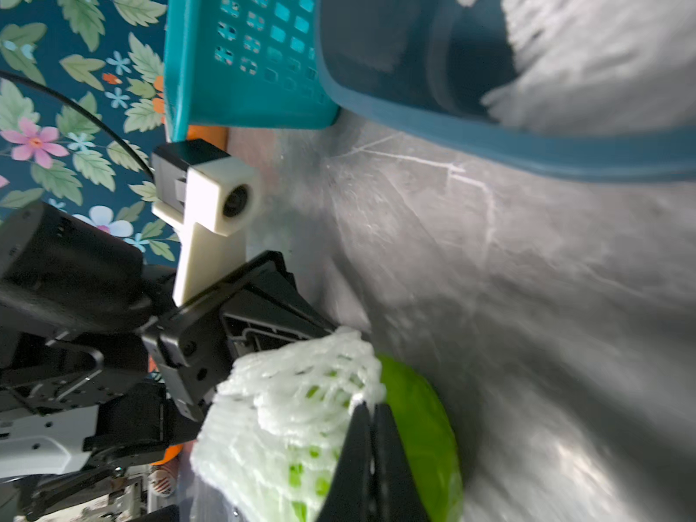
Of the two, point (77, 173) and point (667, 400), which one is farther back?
point (77, 173)
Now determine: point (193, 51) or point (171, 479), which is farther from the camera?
point (171, 479)
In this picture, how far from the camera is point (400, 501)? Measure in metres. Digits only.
0.060
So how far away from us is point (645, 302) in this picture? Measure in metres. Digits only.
0.082
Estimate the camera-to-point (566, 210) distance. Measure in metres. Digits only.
0.099
